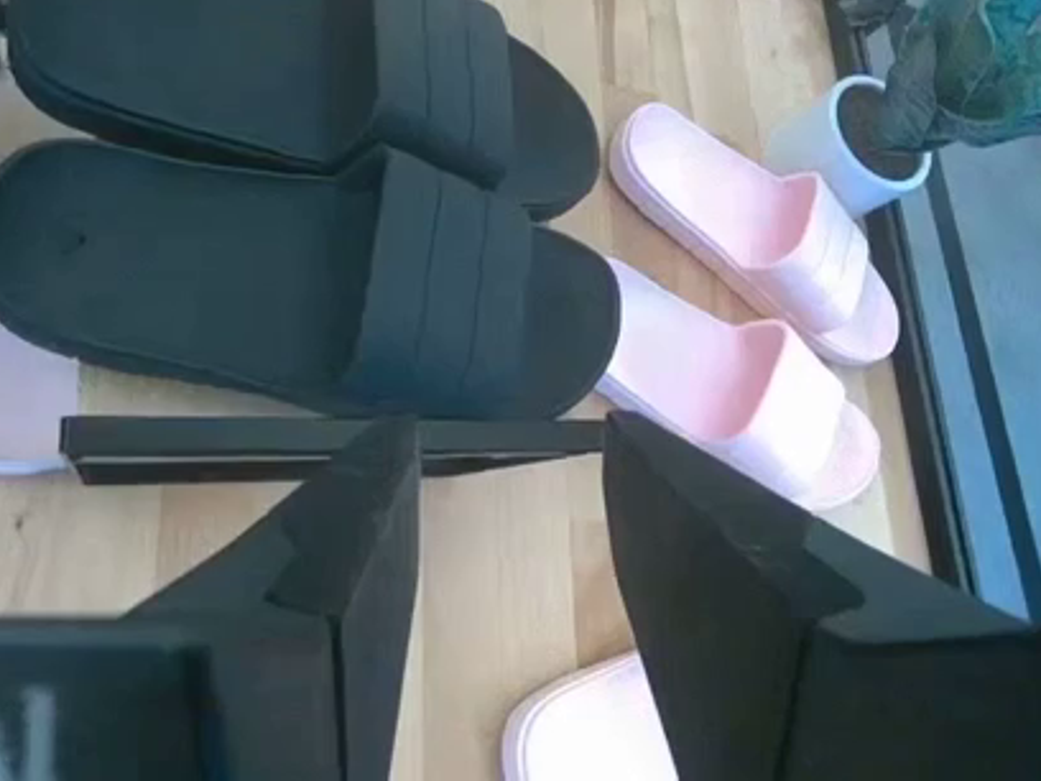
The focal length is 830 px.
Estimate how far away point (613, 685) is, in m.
0.449
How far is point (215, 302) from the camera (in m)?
0.286
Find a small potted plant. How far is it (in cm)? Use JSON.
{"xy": [986, 75], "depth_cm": 51.3}
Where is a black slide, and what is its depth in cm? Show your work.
Location: (215, 65)
Opposite edges: (8, 7), (584, 105)
Size in the image = √((584 − 8)² + (105 − 7)²) = 584 px
True size ≈ 23.8 cm
Depth = focal length × true size / size in the image = 830 × 23.8 / 584 = 33.8 cm
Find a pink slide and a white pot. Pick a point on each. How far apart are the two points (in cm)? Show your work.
Pink slide: at (764, 223), depth ≈ 58.7 cm
White pot: at (810, 146), depth ≈ 60.7 cm
Difference across the image ≈ 7.2 cm
Depth difference = 60.7 − 58.7 = 2.0 cm
Total distance = √(difference across the image² + depth difference²) = √(7.2² + 2.0²) = 7.5 cm
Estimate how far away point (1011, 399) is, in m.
2.051
